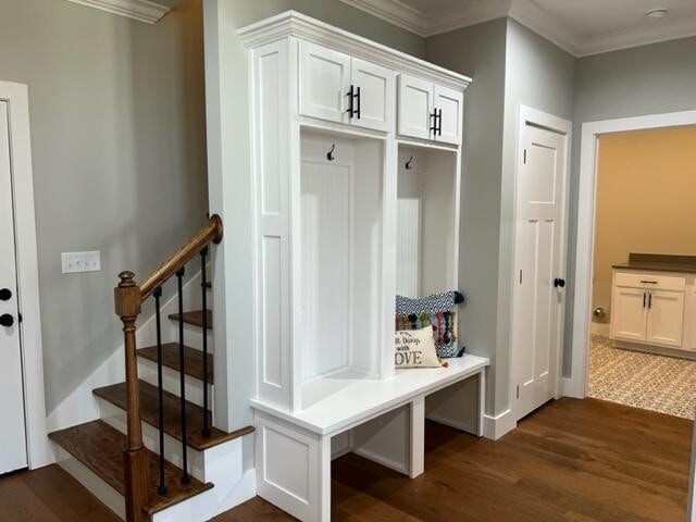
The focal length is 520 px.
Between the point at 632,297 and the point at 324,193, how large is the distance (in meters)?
4.14

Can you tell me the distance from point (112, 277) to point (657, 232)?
17.9ft

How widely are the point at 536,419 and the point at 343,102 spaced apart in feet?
8.39

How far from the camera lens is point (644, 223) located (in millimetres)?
5758

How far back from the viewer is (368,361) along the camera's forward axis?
2883 mm

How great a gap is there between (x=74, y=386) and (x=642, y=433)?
3.53m

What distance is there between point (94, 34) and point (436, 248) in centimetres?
238

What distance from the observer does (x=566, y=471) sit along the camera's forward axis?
288 centimetres

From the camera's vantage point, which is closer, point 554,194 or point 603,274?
point 554,194

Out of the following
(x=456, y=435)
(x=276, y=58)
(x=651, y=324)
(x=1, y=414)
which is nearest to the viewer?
(x=276, y=58)

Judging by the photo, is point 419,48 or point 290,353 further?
point 419,48

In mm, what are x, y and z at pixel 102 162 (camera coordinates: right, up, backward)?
(-1412, 567, -2990)

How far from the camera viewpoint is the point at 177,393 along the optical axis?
2867 millimetres

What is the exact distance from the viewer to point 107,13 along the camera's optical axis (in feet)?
9.66

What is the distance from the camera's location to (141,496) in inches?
84.8

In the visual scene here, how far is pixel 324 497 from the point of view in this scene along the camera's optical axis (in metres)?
2.29

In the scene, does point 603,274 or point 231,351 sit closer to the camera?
point 231,351

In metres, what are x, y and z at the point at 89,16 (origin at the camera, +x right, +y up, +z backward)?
(-1.43, 1.36, -2.88)

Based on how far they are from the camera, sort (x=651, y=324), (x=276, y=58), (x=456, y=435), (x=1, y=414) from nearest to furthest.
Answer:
(x=276, y=58), (x=1, y=414), (x=456, y=435), (x=651, y=324)

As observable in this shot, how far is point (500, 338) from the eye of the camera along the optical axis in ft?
10.7

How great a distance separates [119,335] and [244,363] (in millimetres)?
1087

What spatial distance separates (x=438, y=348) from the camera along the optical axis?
327 centimetres

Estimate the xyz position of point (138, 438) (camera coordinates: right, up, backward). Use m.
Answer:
(-0.86, -0.73, -2.13)
